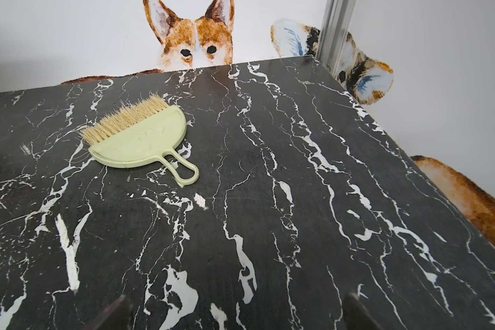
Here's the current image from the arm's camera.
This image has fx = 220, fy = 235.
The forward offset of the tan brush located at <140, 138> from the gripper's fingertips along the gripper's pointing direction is 0.190 m.
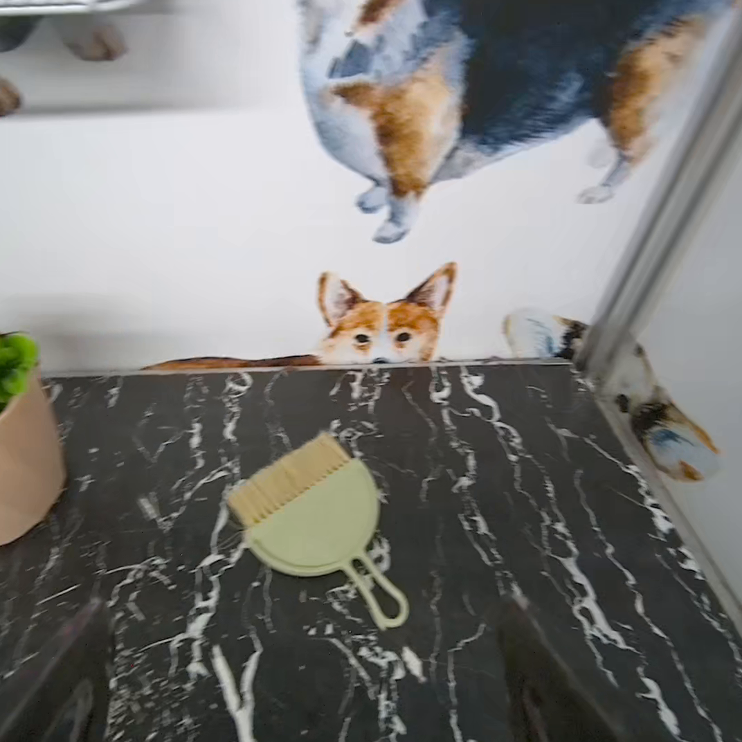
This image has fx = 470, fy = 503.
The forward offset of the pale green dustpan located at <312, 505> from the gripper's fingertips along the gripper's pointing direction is 0.236 m.
